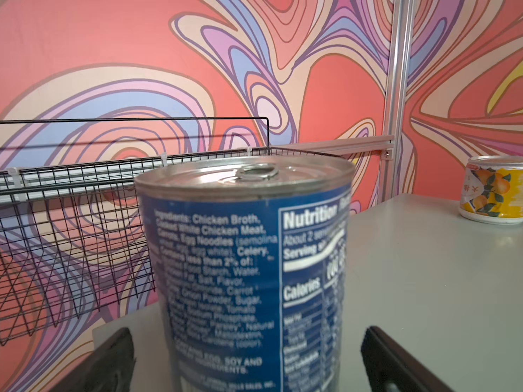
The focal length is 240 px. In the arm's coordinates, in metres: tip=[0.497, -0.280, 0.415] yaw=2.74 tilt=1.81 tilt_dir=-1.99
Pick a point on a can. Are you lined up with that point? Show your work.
Can: pixel (245, 221)
Spot straight below the gripper: below the picture
Offset right in the picture ≈ 0.002 m
Offset up in the picture ≈ -0.021 m, ignoring height (the point only appears above the landing spot because of the viewpoint)
Picture right, in the arm's axes = (cos(yaw), sin(yaw)) = (cos(2.74), sin(2.74)) = (-0.920, 0.391)
Picture up, in the arm's axes = (-sin(yaw), cos(yaw)) = (-0.391, -0.920)
Move = offset right × picture right + offset up × picture up = 0.002 × (-0.920, 0.391) + (-0.021) × (-0.391, -0.920) = (0.006, 0.020) m
Target = tip + move = (0.497, -0.280) + (0.006, 0.020) = (0.503, -0.260) m
Length of the move = √(0.006² + 0.020²) = 0.021 m
Lined up (within 0.02 m)? 0.021 ≥ 0.02, so no
